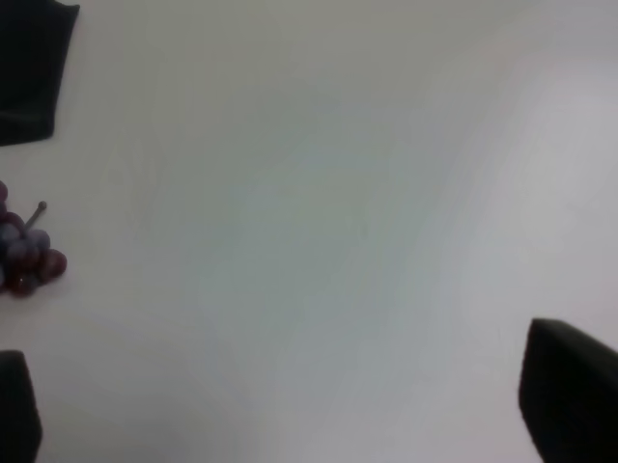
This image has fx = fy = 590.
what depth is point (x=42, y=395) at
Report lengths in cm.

36.2

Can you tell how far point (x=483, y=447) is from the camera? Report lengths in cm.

35.0

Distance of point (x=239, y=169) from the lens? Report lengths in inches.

18.1

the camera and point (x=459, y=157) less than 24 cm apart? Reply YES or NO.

NO

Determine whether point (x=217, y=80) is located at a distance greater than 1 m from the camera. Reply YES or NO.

NO

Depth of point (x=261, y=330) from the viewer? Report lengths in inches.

15.3

